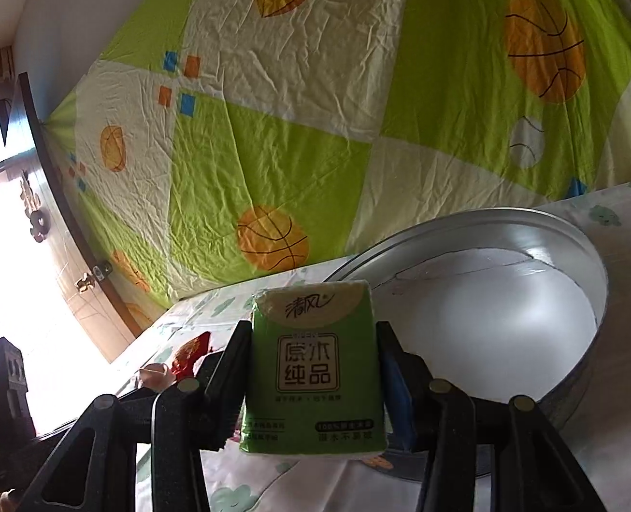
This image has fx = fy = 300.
### how far away is point 465,229 from the camera in this shot
310 millimeters

### What's the 3D distance the green tissue pack @ 313,378 to point 465,229?
287 millimeters

### Is the gap between the camera and point 363,262 smaller than 220 millimeters? Write 1 for yes and 0 for no.
0

### Which one is closer up, the green tissue pack @ 313,378 or point 518,197?
The green tissue pack @ 313,378

